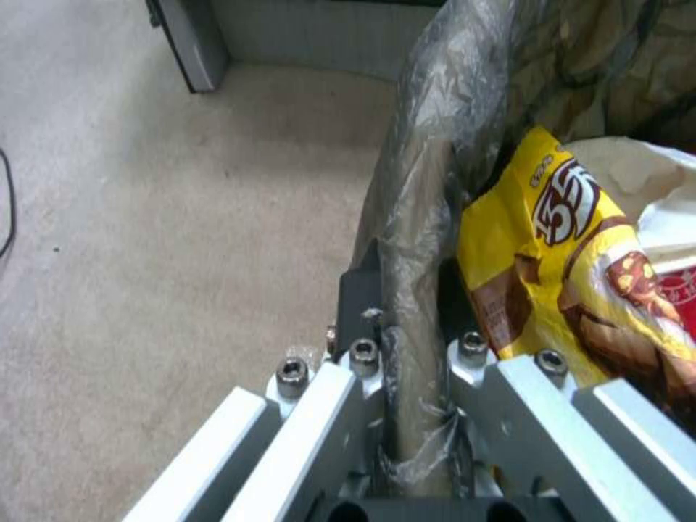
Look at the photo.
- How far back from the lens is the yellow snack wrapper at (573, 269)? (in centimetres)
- Estimated at 14.3 centimetres.
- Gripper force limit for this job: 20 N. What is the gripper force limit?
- 20 N
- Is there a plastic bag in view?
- Yes, a clear plastic bag hangs over the rim.
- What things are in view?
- Gripper, lined bin, snack wrapper, floor, black cable
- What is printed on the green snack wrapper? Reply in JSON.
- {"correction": "the snack wrapper is yellow and brown, not green", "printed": "large white characters and a picture of nuts"}
